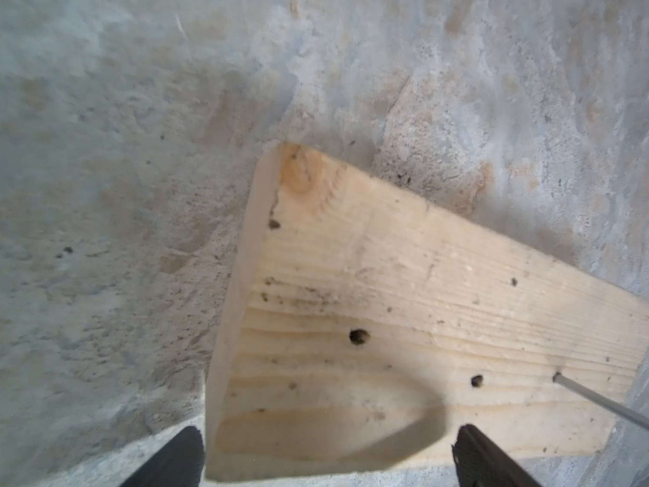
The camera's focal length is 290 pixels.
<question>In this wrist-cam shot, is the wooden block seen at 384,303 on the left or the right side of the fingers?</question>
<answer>right</answer>
